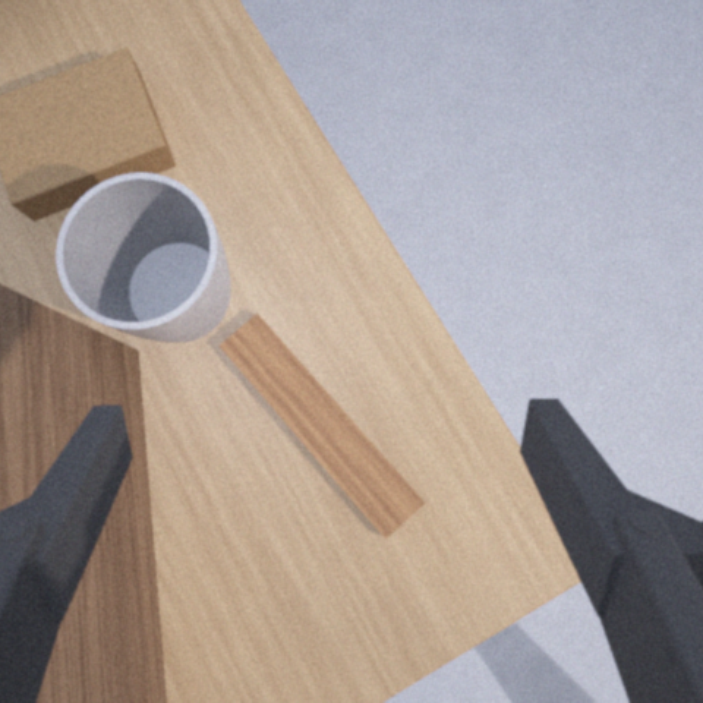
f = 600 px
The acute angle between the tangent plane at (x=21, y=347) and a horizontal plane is 90°.
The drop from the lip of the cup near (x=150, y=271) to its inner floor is 86 millimeters.
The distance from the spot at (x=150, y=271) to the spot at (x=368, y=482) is 205 millimeters.
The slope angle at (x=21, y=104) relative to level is 0°.
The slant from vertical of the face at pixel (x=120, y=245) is 6°.
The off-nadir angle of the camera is 9°.
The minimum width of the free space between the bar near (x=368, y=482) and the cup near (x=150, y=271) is 12 millimeters.
